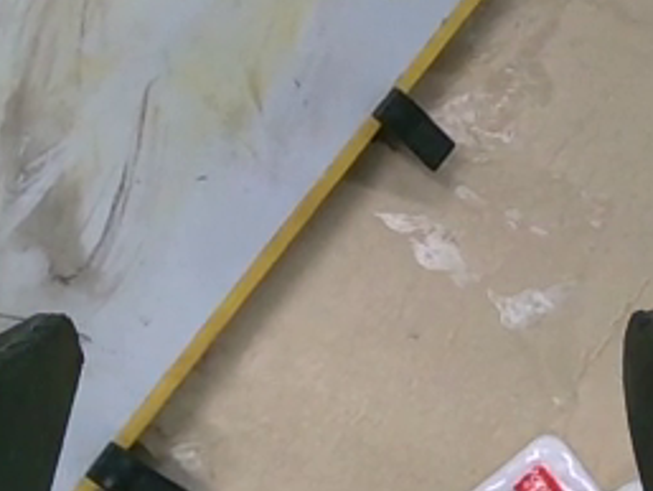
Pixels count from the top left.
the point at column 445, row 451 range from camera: 13.5 inches
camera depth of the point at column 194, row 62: 12.5 inches
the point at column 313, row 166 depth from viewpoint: 13.3 inches
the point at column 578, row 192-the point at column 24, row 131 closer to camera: the point at column 24, row 131
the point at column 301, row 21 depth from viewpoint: 12.9 inches
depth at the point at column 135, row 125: 12.4 inches
